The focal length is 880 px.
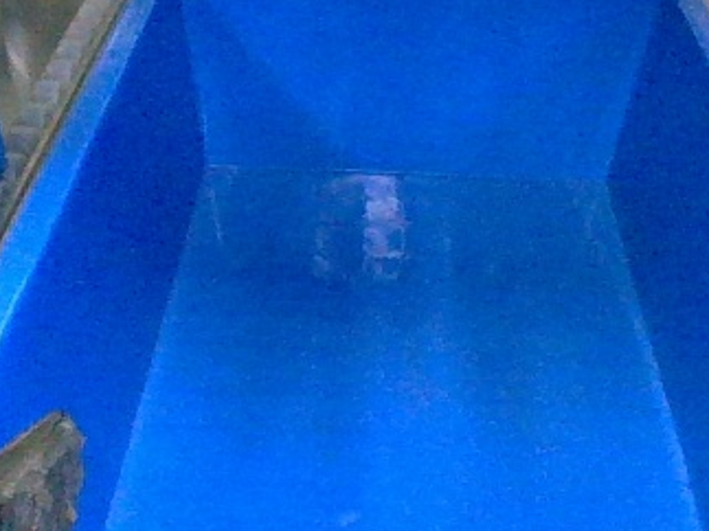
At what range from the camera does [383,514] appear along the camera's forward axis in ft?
1.525

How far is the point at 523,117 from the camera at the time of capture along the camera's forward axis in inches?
26.14

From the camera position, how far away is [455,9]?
0.618m

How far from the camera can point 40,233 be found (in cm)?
38.7

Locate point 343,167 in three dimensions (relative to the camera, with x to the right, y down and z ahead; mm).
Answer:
(-9, -78, 698)

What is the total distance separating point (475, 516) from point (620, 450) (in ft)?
0.319

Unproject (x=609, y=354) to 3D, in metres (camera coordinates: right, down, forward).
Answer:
(0.162, 0.057, 0.560)

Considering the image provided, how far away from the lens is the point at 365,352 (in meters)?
0.557

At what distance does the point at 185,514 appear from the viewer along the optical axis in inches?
18.15

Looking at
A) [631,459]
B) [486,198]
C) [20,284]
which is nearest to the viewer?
[20,284]

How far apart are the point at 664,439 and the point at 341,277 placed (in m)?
0.233

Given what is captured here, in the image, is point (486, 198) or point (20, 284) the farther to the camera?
point (486, 198)

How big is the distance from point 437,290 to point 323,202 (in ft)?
0.408

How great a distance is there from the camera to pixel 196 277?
605 millimetres

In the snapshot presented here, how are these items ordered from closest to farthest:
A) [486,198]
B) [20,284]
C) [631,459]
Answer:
[20,284] < [631,459] < [486,198]

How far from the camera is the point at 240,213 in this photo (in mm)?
659

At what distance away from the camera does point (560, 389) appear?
1.758 ft

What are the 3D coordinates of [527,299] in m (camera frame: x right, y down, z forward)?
(0.118, 0.023, 0.596)

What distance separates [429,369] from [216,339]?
13.7cm

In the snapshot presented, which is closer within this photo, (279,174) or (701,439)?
(701,439)

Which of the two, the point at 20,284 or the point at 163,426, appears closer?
the point at 20,284

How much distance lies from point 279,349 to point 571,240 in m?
0.236

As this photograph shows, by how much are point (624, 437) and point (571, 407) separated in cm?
3.5
